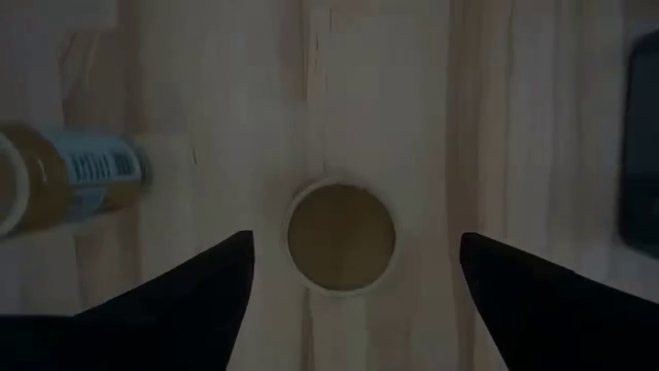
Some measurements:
In this image, the depth of the tan-lidded jar is roughly 15.9 centimeters.
